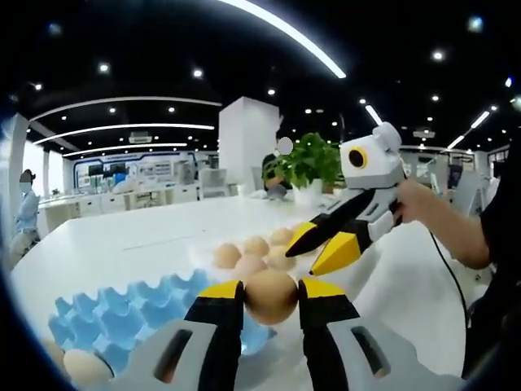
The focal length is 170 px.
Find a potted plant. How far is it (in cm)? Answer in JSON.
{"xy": [312, 166], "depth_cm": 68.4}
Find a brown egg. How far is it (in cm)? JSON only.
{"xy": [278, 261], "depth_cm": 21.1}
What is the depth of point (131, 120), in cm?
336.8
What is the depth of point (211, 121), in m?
4.849
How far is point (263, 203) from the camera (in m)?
0.888
